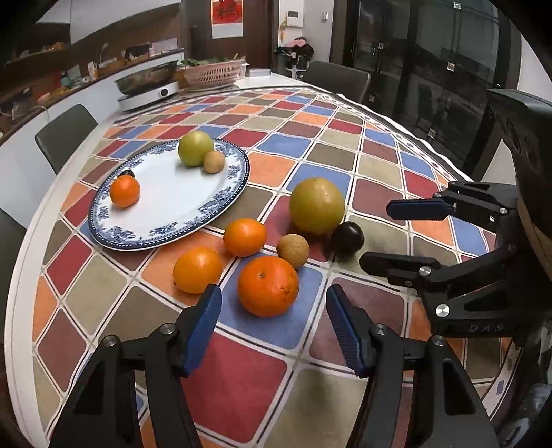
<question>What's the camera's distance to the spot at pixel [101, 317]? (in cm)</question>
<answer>13.0 centimeters</answer>
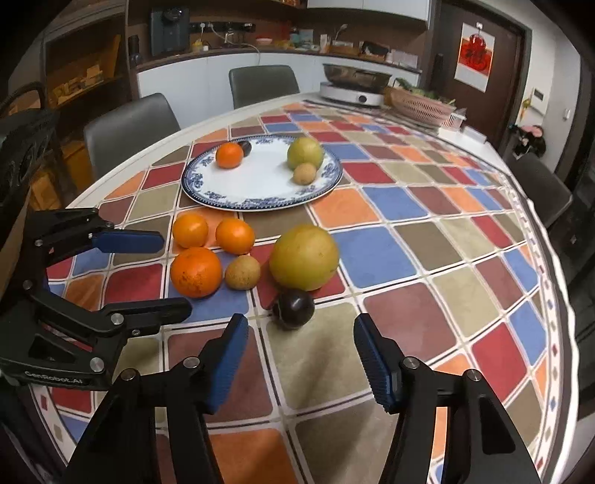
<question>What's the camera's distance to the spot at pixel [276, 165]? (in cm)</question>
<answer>31.0 centimeters</answer>
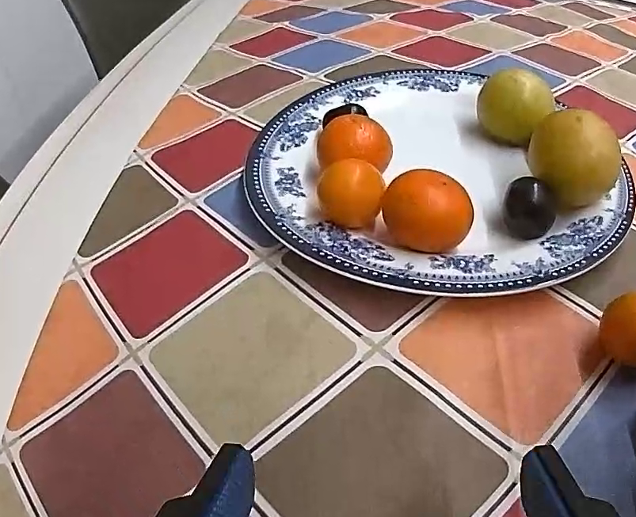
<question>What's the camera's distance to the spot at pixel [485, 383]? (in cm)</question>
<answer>17.5 centimeters</answer>
